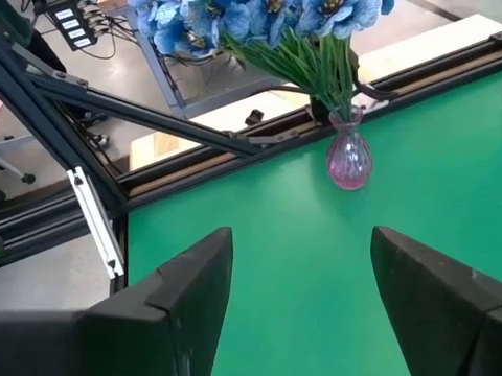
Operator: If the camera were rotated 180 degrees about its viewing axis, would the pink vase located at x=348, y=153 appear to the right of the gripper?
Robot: no
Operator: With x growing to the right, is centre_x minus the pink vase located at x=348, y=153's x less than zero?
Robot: yes
